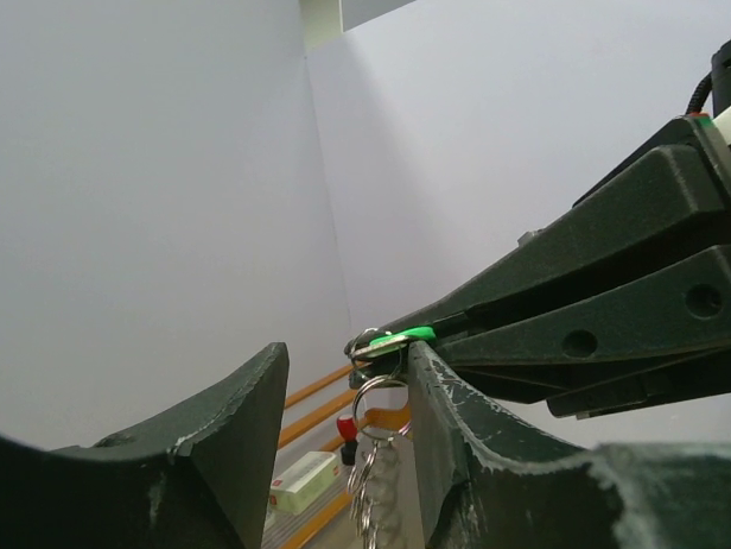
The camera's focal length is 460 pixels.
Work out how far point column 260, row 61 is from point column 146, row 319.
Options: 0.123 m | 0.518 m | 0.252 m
0.518 m
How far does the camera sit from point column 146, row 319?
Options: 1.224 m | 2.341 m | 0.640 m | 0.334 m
0.640 m
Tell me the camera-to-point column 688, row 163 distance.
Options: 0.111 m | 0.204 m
0.111 m
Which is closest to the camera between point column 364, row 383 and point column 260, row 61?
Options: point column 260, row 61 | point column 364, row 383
point column 364, row 383
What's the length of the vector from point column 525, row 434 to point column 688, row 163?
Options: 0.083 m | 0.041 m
0.083 m
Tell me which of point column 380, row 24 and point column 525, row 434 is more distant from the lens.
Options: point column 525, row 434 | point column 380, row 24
point column 380, row 24
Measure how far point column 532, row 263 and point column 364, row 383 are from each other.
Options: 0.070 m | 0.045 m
0.070 m
